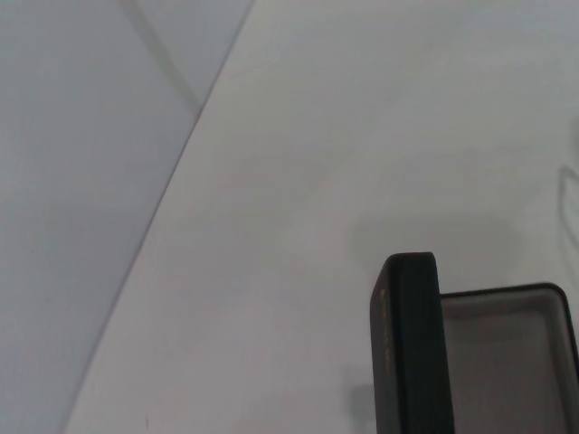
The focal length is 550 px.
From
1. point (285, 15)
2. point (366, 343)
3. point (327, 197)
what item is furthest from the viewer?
point (285, 15)

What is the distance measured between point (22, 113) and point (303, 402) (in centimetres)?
25.8

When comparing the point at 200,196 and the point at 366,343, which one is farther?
the point at 200,196

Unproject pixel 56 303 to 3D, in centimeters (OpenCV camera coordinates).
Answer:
(-16.0, 5.9, 39.2)

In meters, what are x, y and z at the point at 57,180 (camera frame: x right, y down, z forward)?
(-0.158, -0.028, 0.389)

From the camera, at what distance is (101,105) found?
0.425 meters

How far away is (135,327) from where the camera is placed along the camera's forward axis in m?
0.429

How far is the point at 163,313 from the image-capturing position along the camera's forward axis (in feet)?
1.399

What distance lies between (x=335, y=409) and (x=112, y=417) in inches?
6.44

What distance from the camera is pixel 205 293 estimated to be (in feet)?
1.384

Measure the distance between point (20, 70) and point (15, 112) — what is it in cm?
2.8

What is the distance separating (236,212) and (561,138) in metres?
0.246

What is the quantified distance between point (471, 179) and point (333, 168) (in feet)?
0.353

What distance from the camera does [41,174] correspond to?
37.6 centimetres

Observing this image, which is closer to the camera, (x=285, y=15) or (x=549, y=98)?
(x=549, y=98)

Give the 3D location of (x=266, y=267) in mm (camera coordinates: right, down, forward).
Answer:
(-13, 36, 415)

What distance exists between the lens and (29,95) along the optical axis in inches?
14.33

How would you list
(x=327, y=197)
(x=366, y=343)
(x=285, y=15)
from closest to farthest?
(x=366, y=343), (x=327, y=197), (x=285, y=15)

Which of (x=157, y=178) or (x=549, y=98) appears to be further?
(x=157, y=178)

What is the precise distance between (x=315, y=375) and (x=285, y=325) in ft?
0.140

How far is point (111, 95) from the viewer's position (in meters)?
0.434

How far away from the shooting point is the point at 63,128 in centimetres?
39.2

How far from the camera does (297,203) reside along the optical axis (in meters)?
0.437
